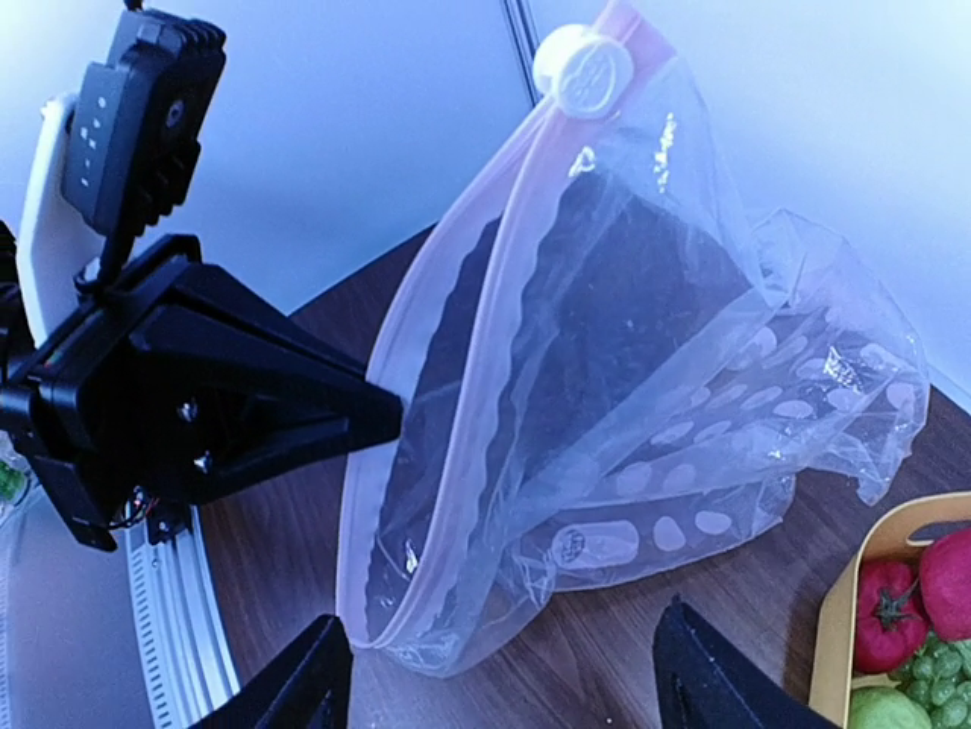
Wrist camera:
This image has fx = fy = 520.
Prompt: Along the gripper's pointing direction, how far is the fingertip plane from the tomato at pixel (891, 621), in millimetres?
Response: In the pointing direction, the distance still to close between the jaws and the tomato at pixel (891, 621) is 81 millimetres.

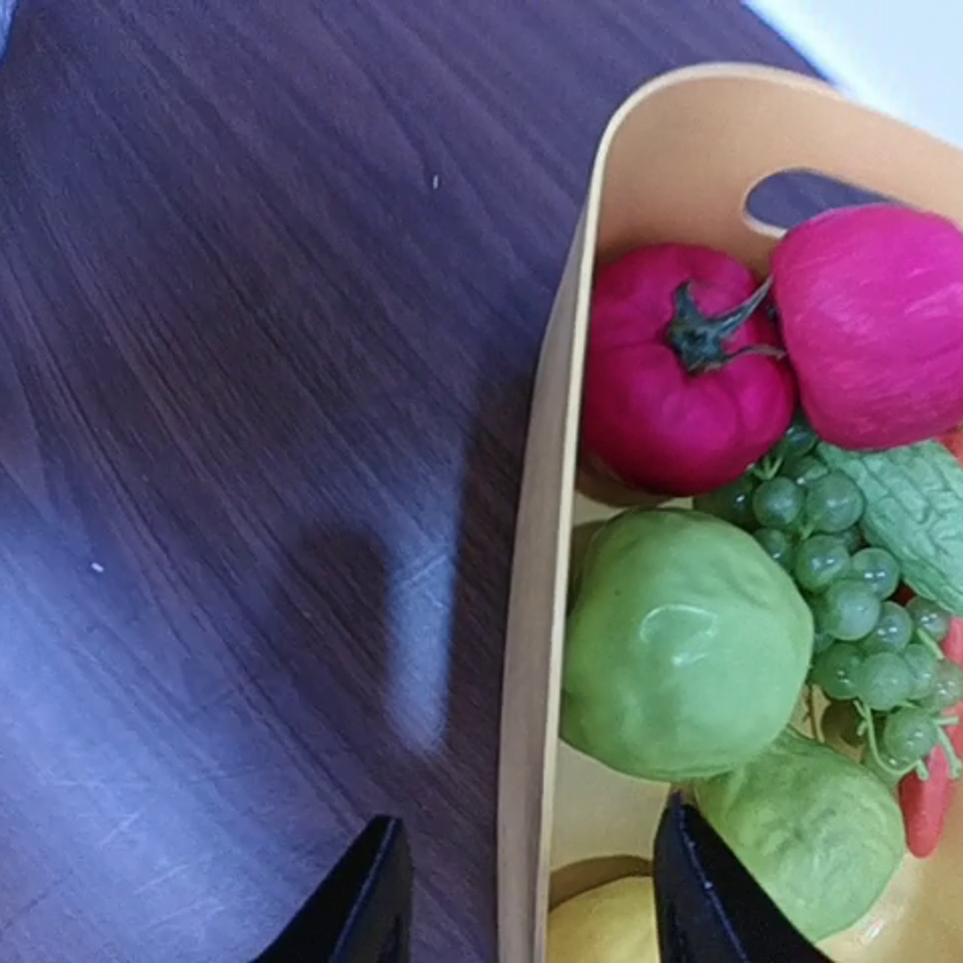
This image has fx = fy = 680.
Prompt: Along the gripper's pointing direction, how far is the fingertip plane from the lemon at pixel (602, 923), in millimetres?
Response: In the pointing direction, the distance still to close between the jaws and the lemon at pixel (602, 923) is 37 millimetres.

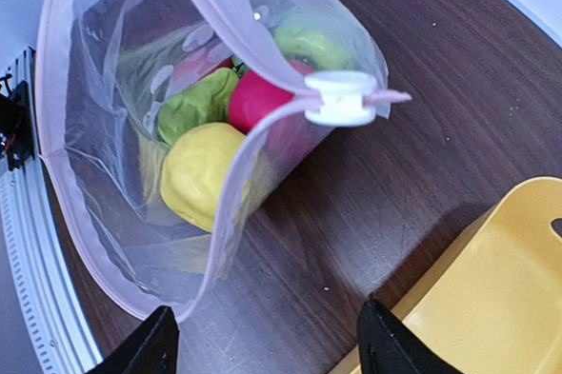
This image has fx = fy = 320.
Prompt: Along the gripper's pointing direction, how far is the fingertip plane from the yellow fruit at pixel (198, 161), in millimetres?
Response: In the pointing direction, the distance still to close between the jaws and the yellow fruit at pixel (198, 161) is 119 millimetres.

